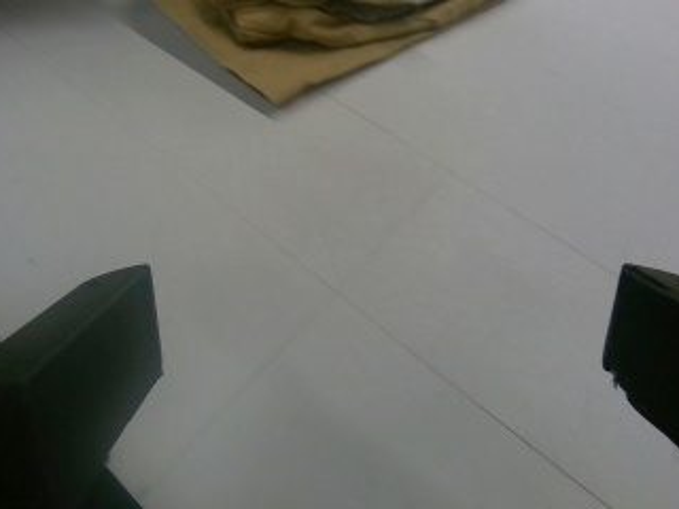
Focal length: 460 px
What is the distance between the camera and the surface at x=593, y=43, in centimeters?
30.1 centimeters

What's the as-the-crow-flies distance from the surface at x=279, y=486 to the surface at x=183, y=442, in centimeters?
3.9 centimeters

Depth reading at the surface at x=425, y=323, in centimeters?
20.0 centimeters

